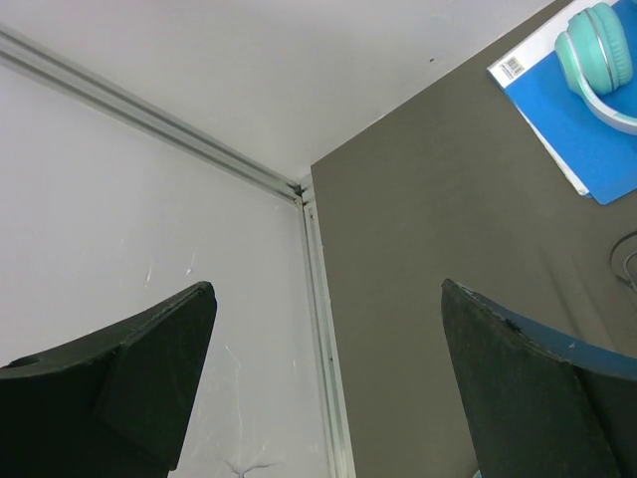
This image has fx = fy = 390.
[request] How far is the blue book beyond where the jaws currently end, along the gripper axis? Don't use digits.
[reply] twenty-six centimetres
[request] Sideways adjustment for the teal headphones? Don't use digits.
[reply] right by twenty-six centimetres
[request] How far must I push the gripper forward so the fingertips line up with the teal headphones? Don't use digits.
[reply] thirty-one centimetres
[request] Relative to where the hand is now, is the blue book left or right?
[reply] right
